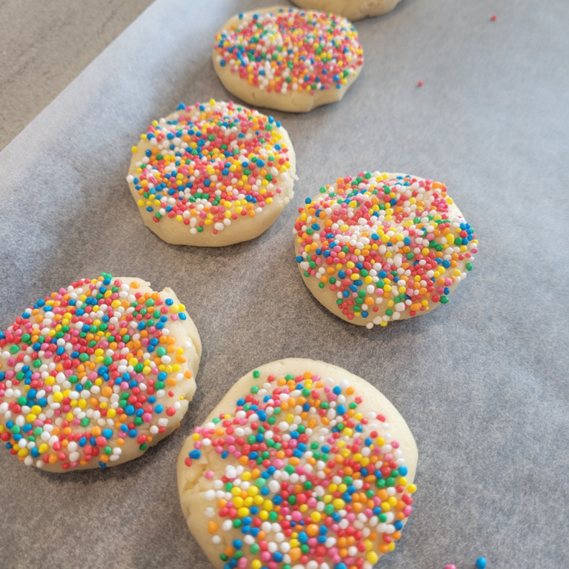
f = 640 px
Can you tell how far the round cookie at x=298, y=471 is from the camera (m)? 0.138 metres
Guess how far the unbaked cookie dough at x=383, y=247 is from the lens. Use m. 0.161 metres
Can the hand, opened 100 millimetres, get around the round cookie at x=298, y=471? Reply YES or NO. YES
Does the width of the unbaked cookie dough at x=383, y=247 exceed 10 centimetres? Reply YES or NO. NO
